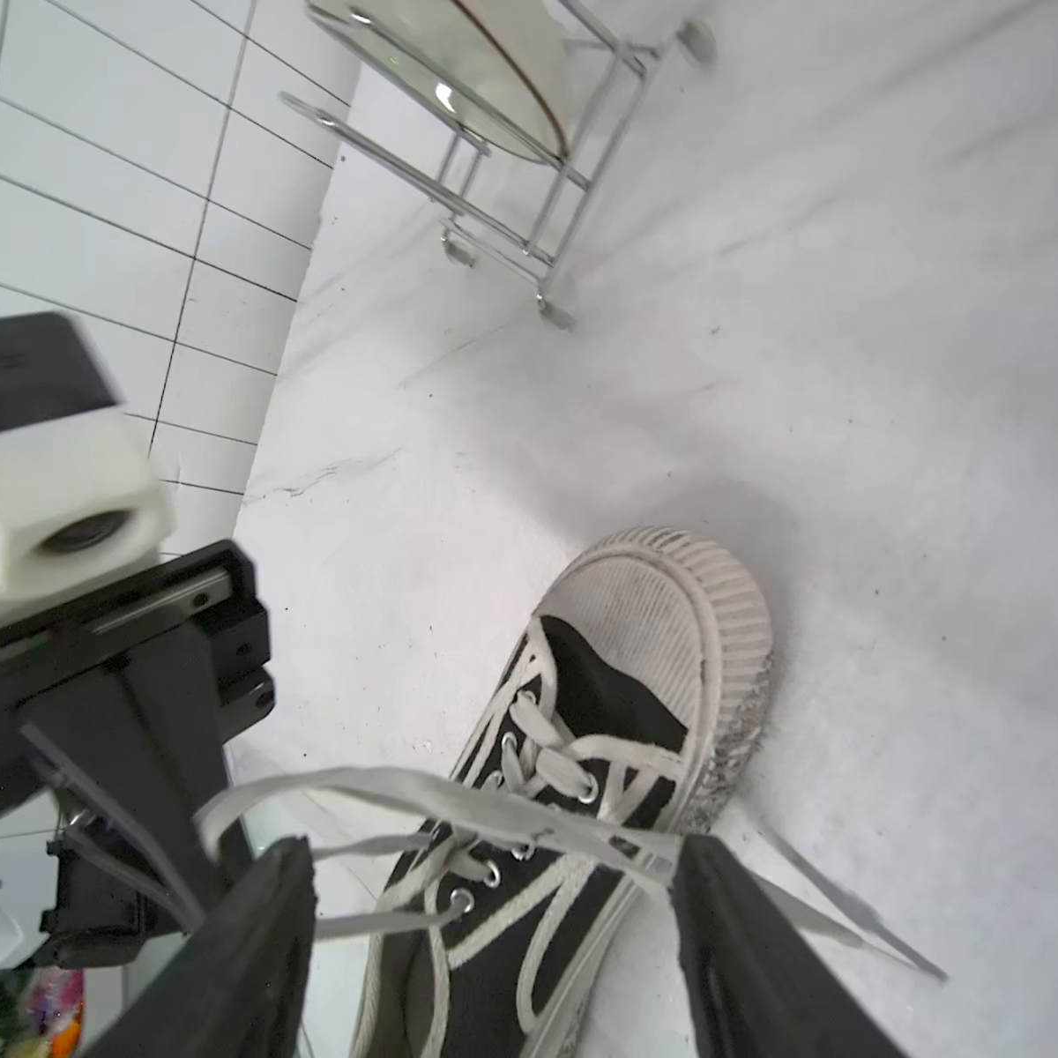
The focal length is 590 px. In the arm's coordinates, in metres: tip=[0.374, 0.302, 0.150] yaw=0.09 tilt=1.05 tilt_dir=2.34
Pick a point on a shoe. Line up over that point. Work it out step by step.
Shoe: pixel (615, 733)
Where the gripper would land: (829, 794)
Gap right in the image ≈ -0.053 m
Gap up in the image ≈ 0.016 m
Image right, in the arm's axes = (cos(yaw), sin(yaw)) = (cos(0.09), sin(0.09)) = (0.996, 0.090)
Image up, in the arm's axes = (-sin(yaw), cos(yaw)) = (-0.090, 0.996)
Move = gap right × image right + gap up × image up = -0.053 × (0.996, 0.090) + 0.016 × (-0.090, 0.996) = (-0.054, 0.011) m
New position = tip + move = (0.374, 0.302) + (-0.054, 0.011) = (0.320, 0.313) m
Length of the move = √((-0.054)² + 0.011²) = 0.055 m
Lined up already (within 0.02 m)? 0.055 ≥ 0.02, so no
